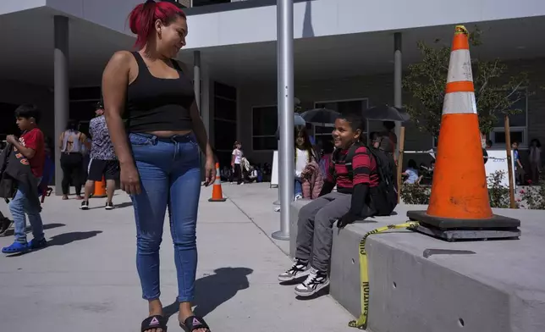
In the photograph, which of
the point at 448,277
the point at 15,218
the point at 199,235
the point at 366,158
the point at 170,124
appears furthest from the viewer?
the point at 199,235

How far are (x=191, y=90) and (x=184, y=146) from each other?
37 cm

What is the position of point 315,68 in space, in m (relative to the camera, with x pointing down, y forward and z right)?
(-3.64, 17.17, 1.59)

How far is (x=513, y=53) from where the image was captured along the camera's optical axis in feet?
49.3

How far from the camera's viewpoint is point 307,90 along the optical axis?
64.6ft

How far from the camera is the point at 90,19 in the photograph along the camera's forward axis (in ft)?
37.3

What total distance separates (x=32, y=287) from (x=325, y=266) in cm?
246

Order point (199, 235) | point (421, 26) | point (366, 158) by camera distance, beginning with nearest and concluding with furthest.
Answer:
point (366, 158) → point (199, 235) → point (421, 26)

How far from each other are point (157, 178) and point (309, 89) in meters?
17.3

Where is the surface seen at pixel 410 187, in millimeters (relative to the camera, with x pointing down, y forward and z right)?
(360, 7707, 2310)

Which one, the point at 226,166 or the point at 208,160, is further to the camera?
the point at 226,166

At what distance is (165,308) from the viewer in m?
3.36

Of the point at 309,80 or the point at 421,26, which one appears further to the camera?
the point at 309,80

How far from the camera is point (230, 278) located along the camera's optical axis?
4.14 meters

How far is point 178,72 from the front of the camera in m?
2.99

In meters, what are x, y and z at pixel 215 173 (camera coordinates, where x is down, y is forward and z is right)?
(0.05, 3.31, -0.41)

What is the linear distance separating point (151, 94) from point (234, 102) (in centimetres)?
1872

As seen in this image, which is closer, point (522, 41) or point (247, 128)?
point (522, 41)

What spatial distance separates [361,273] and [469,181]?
0.89m

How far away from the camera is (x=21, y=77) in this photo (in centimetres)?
1989

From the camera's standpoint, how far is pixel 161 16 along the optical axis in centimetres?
284

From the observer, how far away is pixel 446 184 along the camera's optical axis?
297 cm

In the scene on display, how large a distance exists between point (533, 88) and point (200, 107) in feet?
37.6
